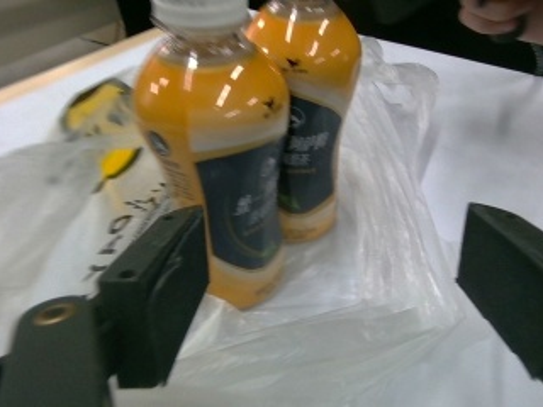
pixel (240, 346) farther than pixel (282, 121) by (centimeters) = 4.9
pixel (78, 285) farther than pixel (112, 329) by (centimeters) = 16.2
pixel (520, 129) farther than pixel (397, 295) by (centimeters) = 12.5
pixel (270, 275) depth (centimeters) = 20.4
